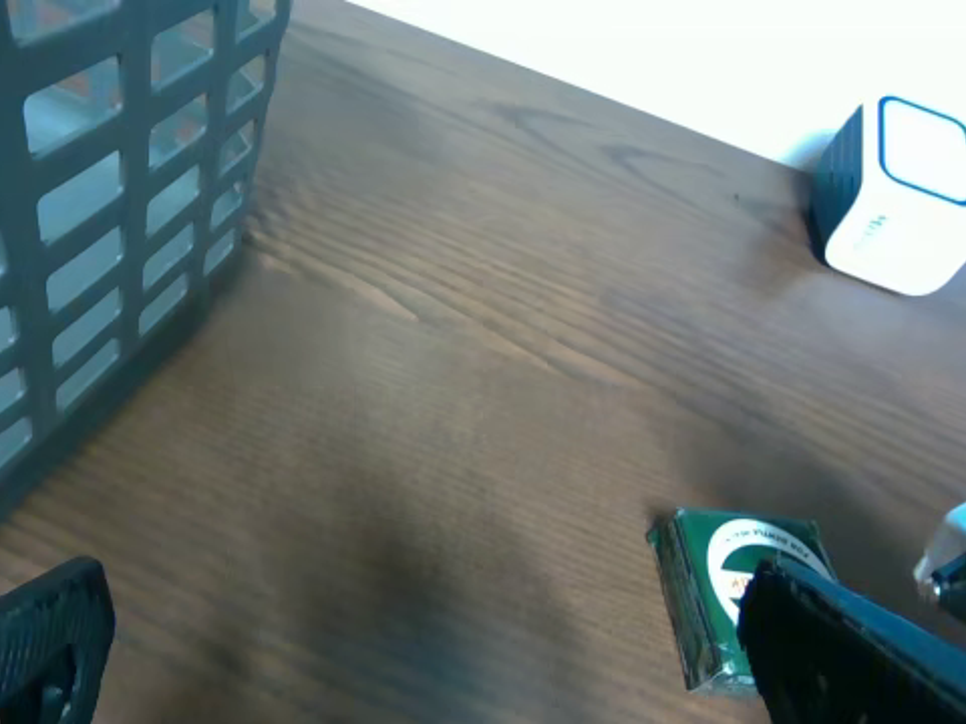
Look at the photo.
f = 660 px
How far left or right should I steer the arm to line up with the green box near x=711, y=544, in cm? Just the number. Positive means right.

+10.9

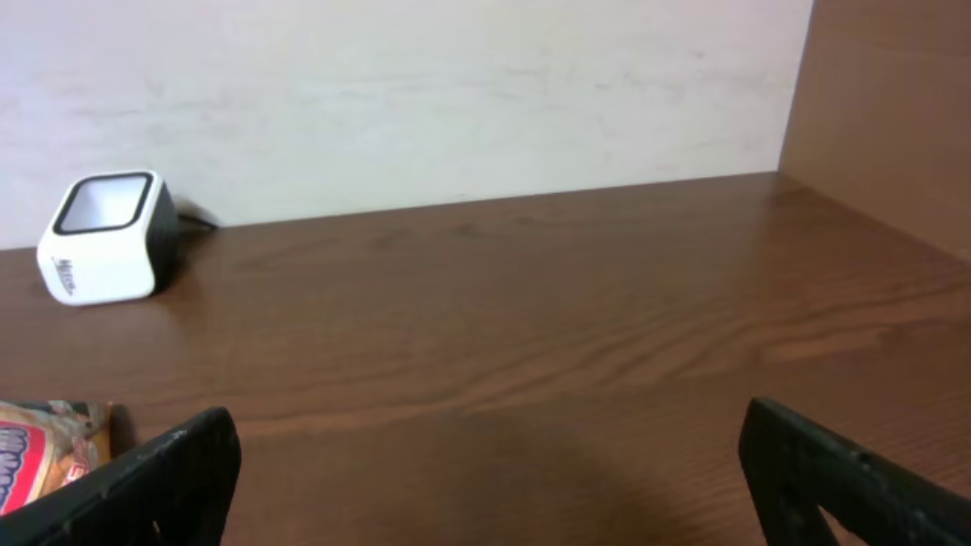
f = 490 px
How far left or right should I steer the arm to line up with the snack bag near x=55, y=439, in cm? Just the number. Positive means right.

-22.0

